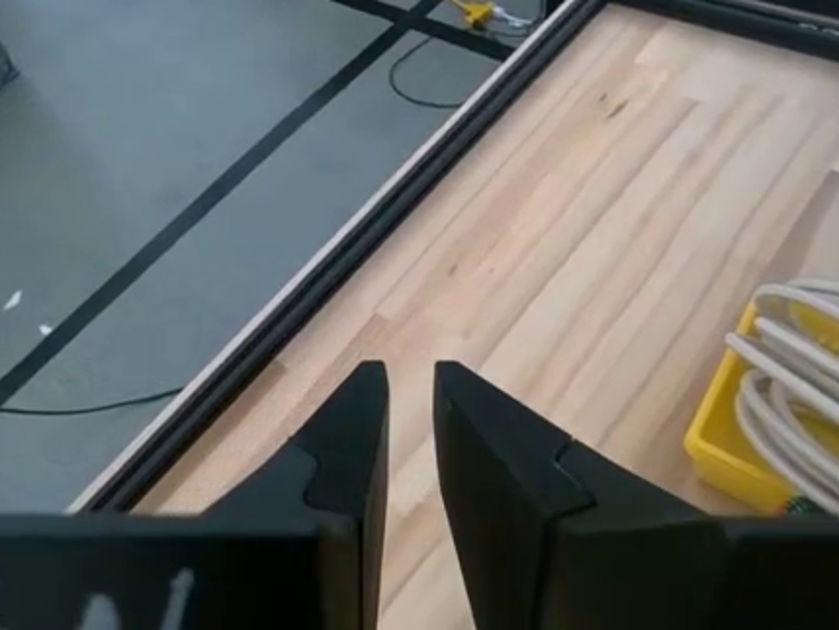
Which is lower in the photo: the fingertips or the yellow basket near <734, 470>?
The yellow basket near <734, 470>
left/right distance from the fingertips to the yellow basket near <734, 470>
Right: 185 mm
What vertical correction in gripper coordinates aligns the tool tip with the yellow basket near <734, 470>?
Down: 146 mm
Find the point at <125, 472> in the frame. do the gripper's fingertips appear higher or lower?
Higher
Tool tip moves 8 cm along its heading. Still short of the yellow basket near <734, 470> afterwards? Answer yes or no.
Yes
